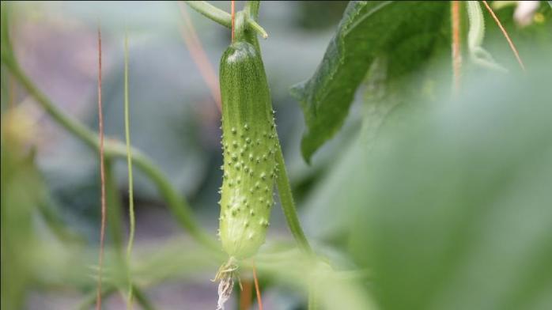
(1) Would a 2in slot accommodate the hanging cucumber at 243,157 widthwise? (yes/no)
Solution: yes
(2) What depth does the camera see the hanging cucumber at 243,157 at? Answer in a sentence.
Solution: From the lens, the hanging cucumber at 243,157 is about 62.3cm away.
